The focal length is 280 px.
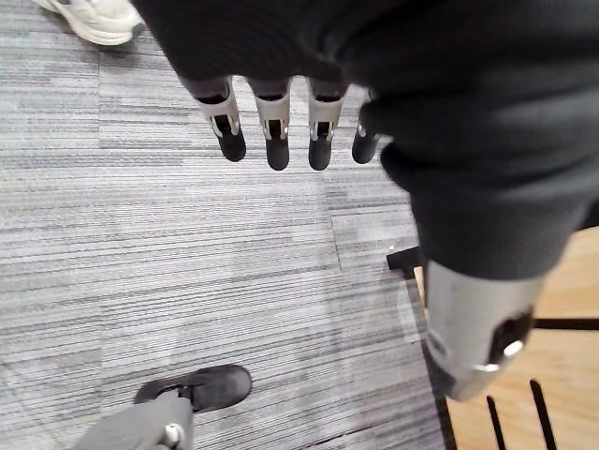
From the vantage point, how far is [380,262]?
2.215 feet

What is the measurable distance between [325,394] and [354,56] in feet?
1.992

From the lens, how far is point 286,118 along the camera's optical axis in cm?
15.4

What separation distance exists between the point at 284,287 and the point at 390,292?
0.833 feet

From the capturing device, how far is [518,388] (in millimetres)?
400

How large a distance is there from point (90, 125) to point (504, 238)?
2.410 feet

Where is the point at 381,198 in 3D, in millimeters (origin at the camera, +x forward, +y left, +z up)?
(733, -192, 92)

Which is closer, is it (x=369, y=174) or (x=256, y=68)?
(x=256, y=68)

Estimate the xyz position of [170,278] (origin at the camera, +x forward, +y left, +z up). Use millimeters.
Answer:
(535, 258, -85)

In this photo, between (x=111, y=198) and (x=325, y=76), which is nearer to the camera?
(x=325, y=76)

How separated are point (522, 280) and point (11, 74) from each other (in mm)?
868

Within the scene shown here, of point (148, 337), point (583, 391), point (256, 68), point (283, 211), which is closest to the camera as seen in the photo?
point (256, 68)

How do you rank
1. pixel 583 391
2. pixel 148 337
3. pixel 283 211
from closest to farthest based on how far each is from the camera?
1. pixel 583 391
2. pixel 148 337
3. pixel 283 211

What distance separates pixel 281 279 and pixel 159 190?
0.307 m

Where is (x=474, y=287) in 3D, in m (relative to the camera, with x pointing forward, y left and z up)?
(0.074, -0.044, -0.014)

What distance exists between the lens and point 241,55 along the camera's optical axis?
0.077 m

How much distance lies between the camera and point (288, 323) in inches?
22.56

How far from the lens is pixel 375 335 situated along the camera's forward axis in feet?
2.028

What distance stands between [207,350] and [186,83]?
51.5 centimetres

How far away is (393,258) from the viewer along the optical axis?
652 millimetres

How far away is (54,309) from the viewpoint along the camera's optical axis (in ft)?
1.540

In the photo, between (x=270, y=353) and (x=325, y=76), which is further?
(x=270, y=353)

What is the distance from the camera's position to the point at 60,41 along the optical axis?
603 millimetres
